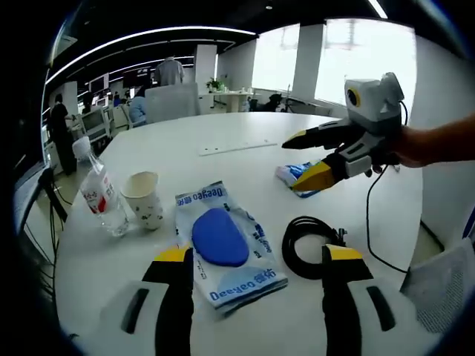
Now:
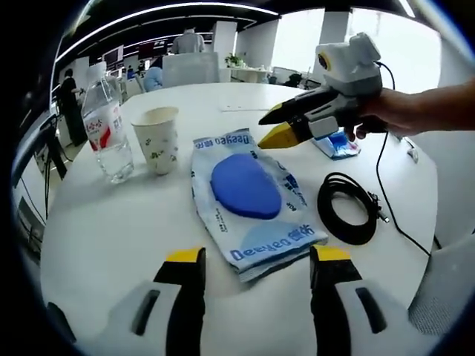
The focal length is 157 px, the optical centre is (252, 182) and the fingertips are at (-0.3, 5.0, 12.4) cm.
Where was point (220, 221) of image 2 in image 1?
[201, 271]
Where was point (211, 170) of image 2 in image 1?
[192, 226]
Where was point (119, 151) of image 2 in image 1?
[115, 212]
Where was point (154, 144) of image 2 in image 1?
[142, 210]
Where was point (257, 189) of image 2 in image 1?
[228, 241]
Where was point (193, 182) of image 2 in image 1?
[178, 239]
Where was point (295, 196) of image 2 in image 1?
[261, 245]
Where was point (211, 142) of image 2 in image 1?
[190, 198]
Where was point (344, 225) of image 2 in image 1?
[304, 264]
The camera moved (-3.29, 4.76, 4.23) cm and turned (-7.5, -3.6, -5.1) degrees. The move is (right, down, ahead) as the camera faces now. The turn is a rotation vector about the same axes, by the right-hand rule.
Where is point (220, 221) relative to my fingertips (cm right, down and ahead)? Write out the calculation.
Match in image 1: (201, 271)
Lens distortion: too large to triangulate
Depth by eye ~ 15.1 cm
Right of the camera ~ -3.1 cm
Down from the camera ~ 3.9 cm
From the fingertips = (right, down, depth) - fingertips = (-3.1, 3.9, 15.1) - (-0.3, 5.0, 12.4) = (-2.8, -1.1, 2.7) cm
Would closing now pinch that exact spot? no
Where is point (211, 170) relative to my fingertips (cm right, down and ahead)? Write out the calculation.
Match in image 1: (192, 226)
Lens distortion: too large to triangulate
Depth by eye ~ 20.5 cm
Right of the camera = (x - centre x) * depth / focal length = (211 - 252) * 20.5 / 157 = -5.4 cm
Down from the camera = (y - centre y) * depth / focal length = (170 - 182) * 20.5 / 157 = -1.6 cm
From the fingertips = (right, down, depth) - fingertips = (-5.4, -1.6, 20.5) - (-0.3, 5.0, 12.4) = (-5.1, -6.6, 8.1) cm
Would closing now pinch that exact spot? no
